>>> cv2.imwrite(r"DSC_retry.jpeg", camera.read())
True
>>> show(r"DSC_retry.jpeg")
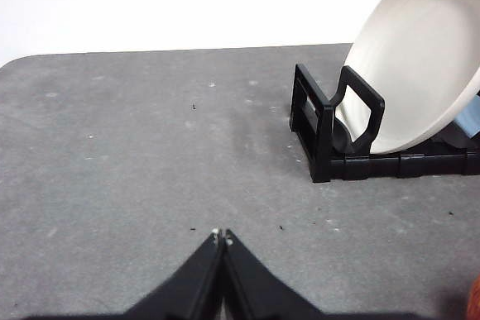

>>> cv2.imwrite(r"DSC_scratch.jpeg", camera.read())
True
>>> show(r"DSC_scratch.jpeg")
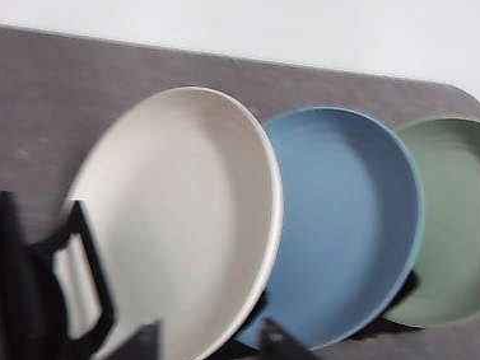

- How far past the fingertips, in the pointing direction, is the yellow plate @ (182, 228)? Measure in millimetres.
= 268
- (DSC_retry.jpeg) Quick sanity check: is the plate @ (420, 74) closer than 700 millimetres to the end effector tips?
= yep
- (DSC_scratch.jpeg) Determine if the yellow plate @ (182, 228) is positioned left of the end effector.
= yep
